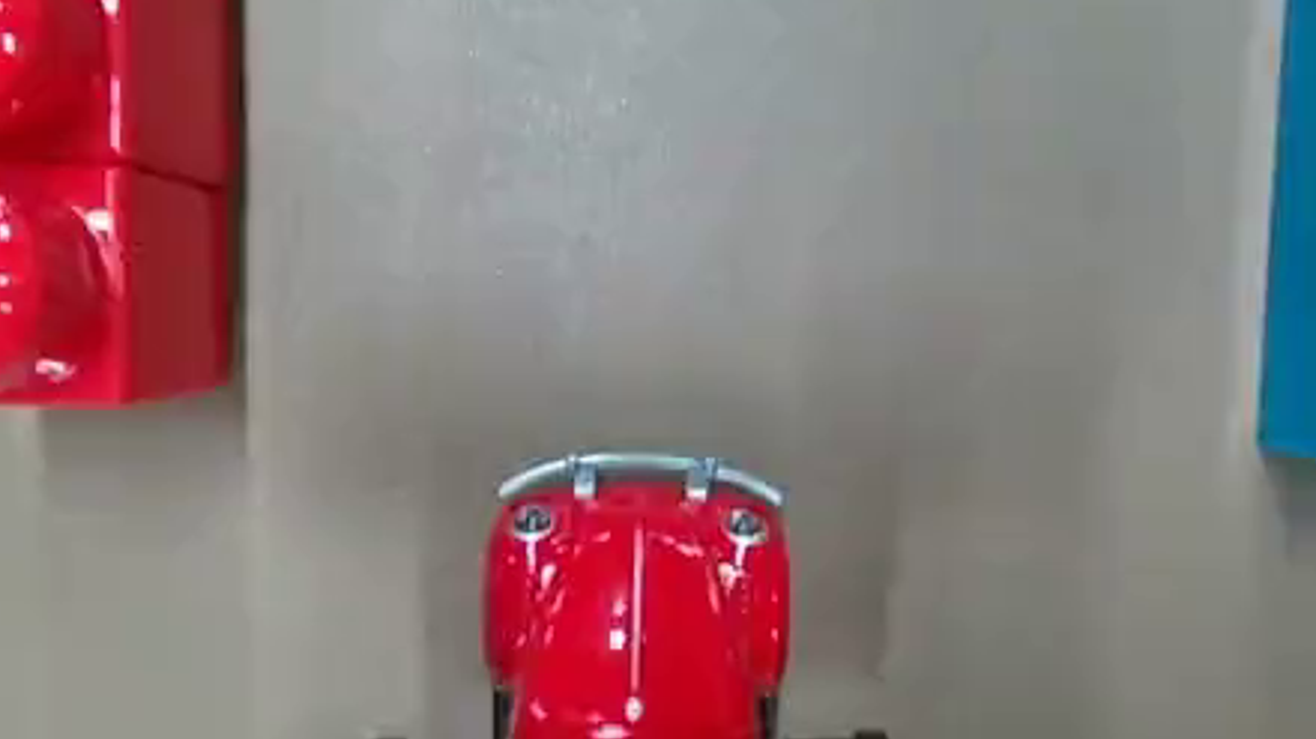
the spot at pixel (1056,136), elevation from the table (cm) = 0.0
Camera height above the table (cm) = 18.6
